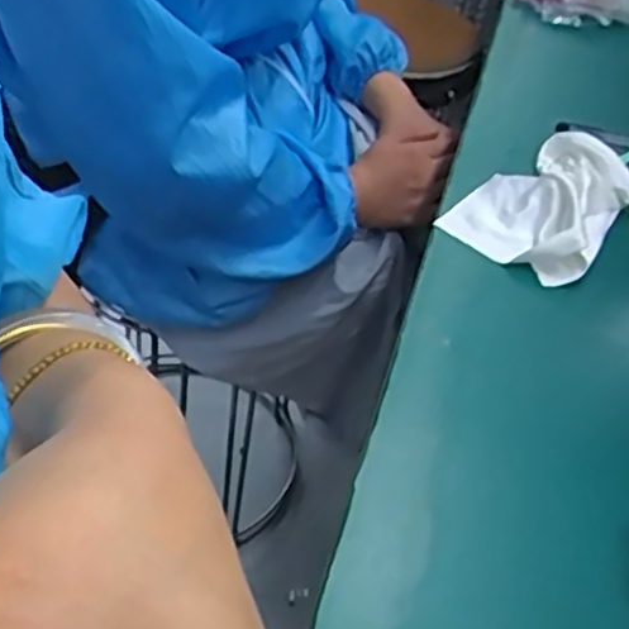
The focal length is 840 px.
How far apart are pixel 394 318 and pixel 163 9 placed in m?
0.39

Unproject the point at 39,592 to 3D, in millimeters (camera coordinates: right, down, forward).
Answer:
(-43, 43, 129)

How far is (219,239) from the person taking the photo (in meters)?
0.69

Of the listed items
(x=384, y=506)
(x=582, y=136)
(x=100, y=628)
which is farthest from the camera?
(x=582, y=136)

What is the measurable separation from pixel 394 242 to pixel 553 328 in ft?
1.03

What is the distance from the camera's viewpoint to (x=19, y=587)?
12.8 centimetres

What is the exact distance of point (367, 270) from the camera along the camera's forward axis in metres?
0.79

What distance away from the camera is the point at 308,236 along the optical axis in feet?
2.40

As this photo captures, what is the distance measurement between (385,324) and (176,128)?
0.32 meters

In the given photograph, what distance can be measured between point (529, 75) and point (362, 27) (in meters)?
0.17

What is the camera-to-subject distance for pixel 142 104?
585 millimetres

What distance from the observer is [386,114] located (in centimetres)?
83.4

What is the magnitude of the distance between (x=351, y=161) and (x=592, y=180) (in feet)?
1.03

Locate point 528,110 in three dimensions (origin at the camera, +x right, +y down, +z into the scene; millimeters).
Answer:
(210, -199, 837)

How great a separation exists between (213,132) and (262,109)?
157 mm

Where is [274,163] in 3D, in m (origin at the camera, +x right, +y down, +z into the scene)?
(-0.033, -0.121, 0.682)

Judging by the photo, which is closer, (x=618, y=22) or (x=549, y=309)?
(x=549, y=309)

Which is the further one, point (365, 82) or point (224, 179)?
point (365, 82)

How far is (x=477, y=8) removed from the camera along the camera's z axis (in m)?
1.74

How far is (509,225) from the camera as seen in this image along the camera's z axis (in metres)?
0.53

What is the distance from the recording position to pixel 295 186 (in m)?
0.72

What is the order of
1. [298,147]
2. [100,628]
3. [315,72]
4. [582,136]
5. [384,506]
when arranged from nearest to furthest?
[100,628] → [384,506] → [582,136] → [298,147] → [315,72]

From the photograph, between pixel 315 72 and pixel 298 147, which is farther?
pixel 315 72
